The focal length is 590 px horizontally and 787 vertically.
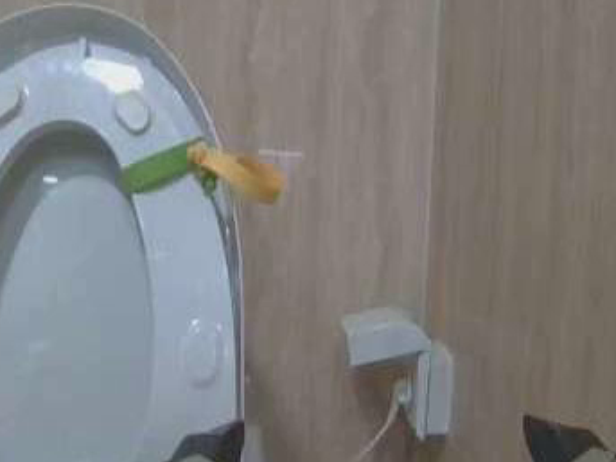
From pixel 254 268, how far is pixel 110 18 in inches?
14.30

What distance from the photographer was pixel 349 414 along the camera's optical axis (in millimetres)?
947

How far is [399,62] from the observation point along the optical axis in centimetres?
95.9

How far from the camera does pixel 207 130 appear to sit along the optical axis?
639 mm

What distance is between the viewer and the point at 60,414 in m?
0.632

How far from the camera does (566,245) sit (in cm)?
53.9

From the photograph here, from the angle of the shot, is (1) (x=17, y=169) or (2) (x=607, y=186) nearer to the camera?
(2) (x=607, y=186)

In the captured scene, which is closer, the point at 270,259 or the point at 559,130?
the point at 559,130

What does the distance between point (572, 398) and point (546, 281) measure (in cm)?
9.8

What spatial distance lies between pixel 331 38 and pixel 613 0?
0.524m

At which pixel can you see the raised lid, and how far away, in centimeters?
[56, 324], 64.1 centimeters

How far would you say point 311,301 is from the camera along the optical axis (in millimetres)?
947

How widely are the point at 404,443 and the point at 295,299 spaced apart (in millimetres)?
256

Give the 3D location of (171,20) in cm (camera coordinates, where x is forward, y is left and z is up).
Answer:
(92.0, 20.7, 24.2)

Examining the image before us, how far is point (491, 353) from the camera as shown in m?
0.703

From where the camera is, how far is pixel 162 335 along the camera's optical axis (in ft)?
1.929

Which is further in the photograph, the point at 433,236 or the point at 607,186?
the point at 433,236

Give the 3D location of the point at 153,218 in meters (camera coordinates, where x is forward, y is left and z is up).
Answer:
(0.617, 0.158, 0.010)
